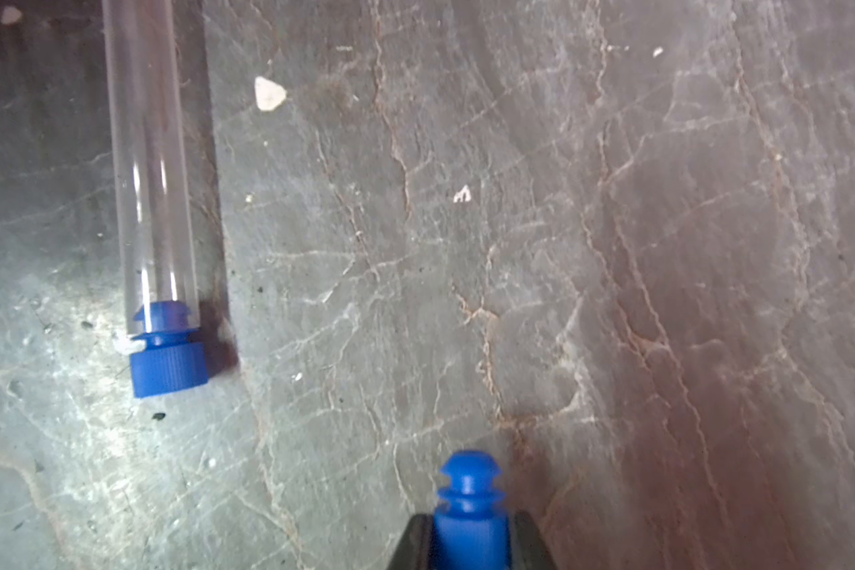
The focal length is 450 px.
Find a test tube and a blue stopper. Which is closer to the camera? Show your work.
Test tube: at (163, 320), depth: about 10.8 cm
Blue stopper: at (468, 548), depth: about 8.7 cm
Comparison: 8.7 < 10.8
Answer: blue stopper
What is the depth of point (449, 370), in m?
0.13
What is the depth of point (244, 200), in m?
0.12
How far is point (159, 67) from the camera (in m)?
0.12
